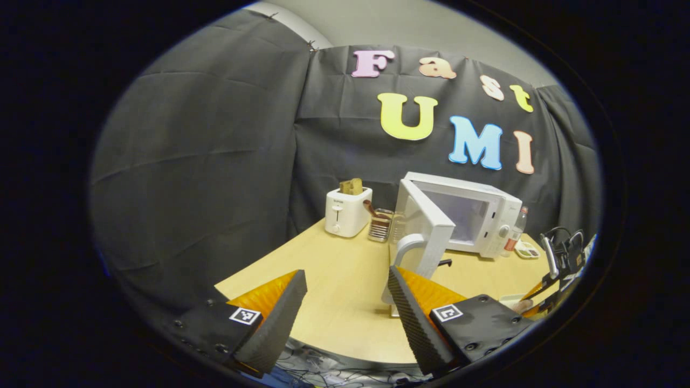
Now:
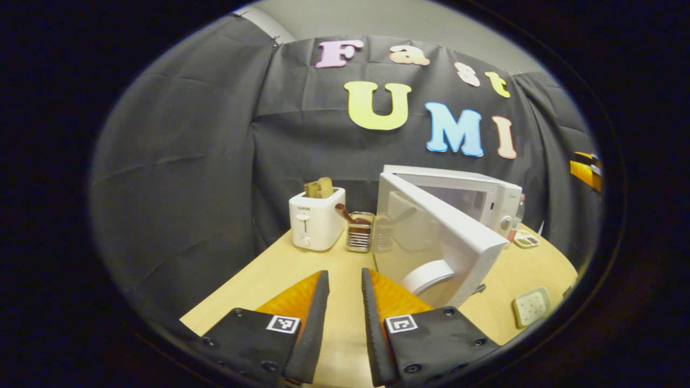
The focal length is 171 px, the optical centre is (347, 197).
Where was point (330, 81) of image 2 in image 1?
[365, 91]
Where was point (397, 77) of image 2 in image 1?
[425, 90]
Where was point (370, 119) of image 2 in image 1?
[399, 129]
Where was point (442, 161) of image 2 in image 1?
[461, 172]
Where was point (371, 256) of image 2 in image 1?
[386, 246]
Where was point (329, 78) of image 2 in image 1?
[364, 88]
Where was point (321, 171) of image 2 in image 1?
[352, 172]
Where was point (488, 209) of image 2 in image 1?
[489, 218]
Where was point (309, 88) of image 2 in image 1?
[345, 96]
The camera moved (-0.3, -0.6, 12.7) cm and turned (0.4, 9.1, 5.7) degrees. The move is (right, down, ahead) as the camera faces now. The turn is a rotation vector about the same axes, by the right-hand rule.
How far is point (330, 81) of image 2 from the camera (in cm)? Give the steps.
Match in image 1: (365, 91)
Lens distortion: too large to triangulate
Estimated depth ≈ 73.6 cm
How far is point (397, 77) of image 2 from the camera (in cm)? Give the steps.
Match in image 1: (425, 90)
Lens distortion: too large to triangulate
Estimated depth ≈ 71.4 cm
